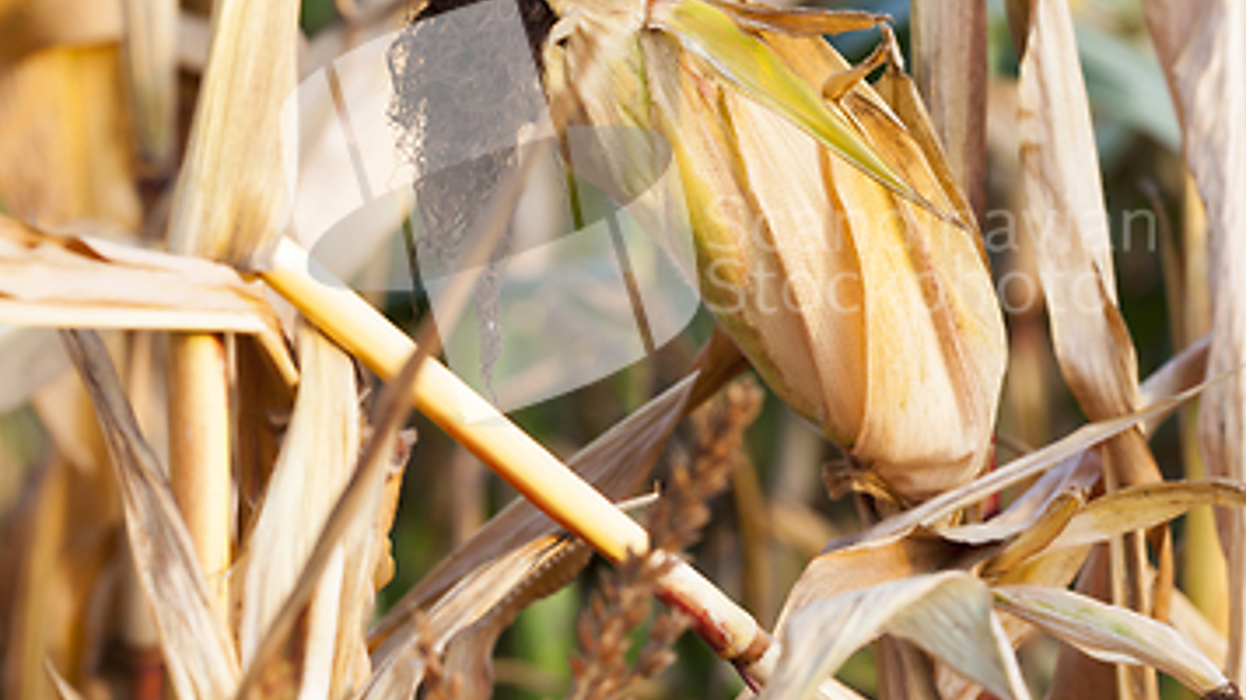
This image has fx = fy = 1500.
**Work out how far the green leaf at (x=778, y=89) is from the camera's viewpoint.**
roughly 36.2 centimetres

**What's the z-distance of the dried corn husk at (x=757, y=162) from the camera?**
roughly 40.0 centimetres

